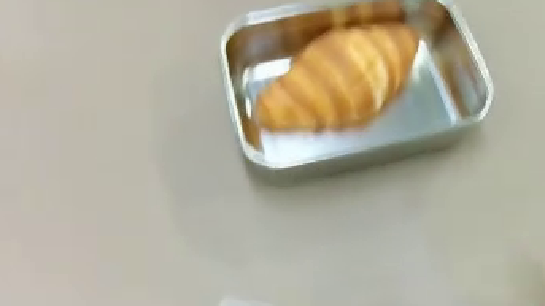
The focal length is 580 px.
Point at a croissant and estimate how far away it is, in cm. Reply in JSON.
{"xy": [351, 70], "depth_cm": 41.7}
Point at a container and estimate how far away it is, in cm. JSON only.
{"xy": [447, 95], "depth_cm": 45.8}
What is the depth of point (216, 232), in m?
0.406
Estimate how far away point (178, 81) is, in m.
0.460
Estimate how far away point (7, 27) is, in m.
0.483
